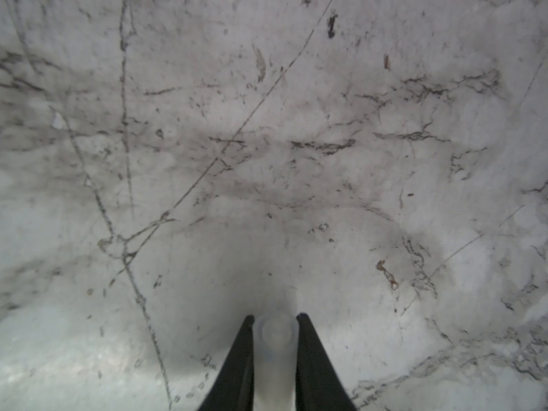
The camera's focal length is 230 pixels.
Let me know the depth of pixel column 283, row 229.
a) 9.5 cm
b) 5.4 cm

a)

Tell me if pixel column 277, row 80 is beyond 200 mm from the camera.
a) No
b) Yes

a)

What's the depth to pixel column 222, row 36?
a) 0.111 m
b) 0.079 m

b)

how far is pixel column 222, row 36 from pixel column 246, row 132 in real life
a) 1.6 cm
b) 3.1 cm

b)

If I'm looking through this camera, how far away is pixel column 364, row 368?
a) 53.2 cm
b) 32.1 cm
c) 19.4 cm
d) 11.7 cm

d)

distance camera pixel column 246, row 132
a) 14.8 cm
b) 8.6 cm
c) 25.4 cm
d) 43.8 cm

b)

